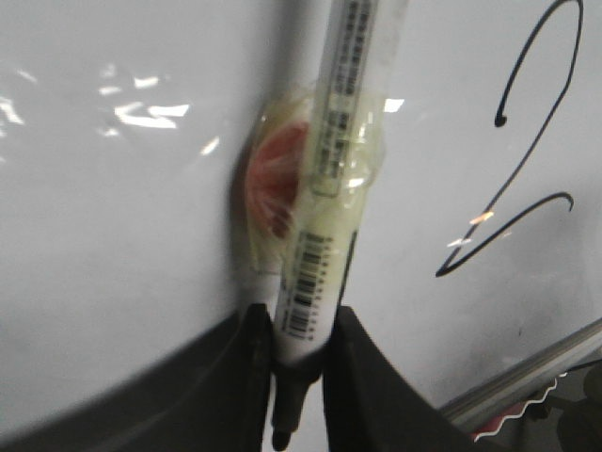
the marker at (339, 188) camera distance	9.7 cm
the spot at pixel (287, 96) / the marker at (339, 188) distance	2.8 cm
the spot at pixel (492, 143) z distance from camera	17.4 cm
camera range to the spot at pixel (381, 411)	7.1 cm
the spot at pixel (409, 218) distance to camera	15.7 cm
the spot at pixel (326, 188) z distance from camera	9.7 cm
